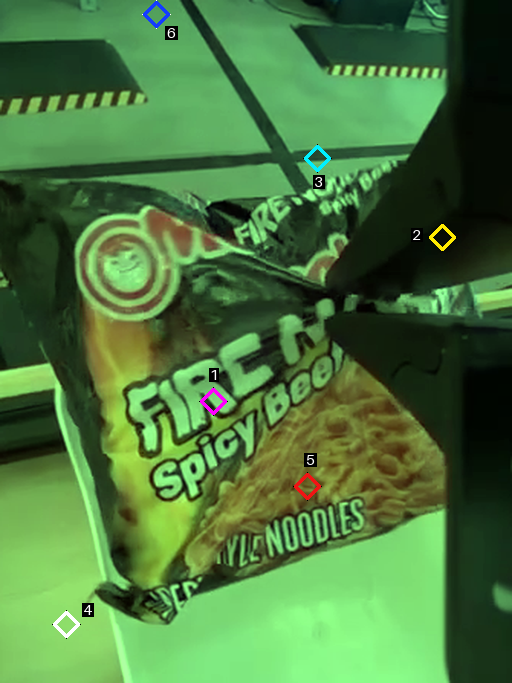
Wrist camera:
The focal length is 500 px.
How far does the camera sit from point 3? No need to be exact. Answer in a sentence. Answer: That's 183 cm.
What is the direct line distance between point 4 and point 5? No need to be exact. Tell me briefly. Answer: Roughly 11 cm.
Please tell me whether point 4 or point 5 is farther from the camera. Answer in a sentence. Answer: Point 4 is deeper.
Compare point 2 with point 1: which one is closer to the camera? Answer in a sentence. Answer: It's point 2.
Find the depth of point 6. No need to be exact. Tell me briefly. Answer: Roughly 233 cm.
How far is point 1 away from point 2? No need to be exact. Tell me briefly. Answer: Approximately 6 cm.
